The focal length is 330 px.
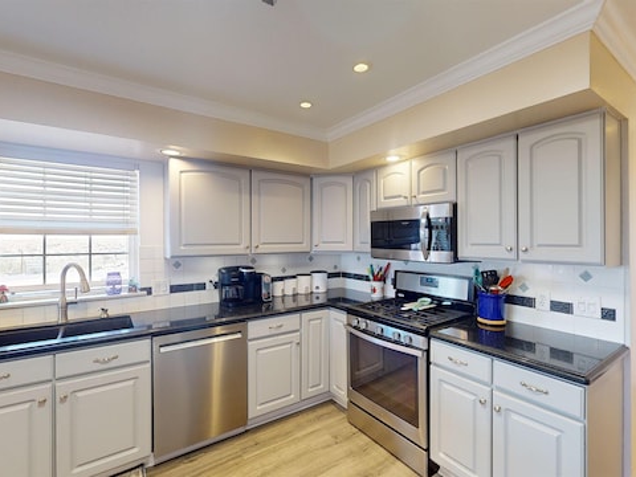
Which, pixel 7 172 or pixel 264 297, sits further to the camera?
pixel 264 297

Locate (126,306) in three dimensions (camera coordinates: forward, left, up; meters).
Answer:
(2.63, 1.46, -0.52)

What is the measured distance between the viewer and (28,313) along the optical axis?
2.30 meters

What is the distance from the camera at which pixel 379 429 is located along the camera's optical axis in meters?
2.38

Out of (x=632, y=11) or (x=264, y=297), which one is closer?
(x=632, y=11)

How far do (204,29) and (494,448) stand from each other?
2553 mm

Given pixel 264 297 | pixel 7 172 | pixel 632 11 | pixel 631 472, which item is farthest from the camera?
pixel 264 297

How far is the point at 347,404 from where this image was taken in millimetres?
2714

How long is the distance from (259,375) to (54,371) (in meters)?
1.26

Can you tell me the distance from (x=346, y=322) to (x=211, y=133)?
5.84ft

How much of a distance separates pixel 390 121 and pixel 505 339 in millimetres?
1616

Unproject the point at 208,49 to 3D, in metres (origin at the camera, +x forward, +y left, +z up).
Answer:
(1.76, 0.56, 0.98)

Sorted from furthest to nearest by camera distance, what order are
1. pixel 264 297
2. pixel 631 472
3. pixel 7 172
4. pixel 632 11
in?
pixel 264 297 → pixel 7 172 → pixel 631 472 → pixel 632 11

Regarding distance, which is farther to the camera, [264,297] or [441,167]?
[264,297]

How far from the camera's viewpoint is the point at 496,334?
1966 mm

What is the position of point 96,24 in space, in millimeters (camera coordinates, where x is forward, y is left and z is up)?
(1564, 1004, 972)

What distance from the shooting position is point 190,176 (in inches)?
104

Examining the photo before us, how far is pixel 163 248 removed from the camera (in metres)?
2.82

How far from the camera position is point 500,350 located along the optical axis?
1697 mm

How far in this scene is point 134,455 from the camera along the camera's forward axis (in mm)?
2140

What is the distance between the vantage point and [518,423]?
1630 millimetres

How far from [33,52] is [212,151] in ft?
3.37

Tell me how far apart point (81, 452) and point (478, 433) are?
2257 mm
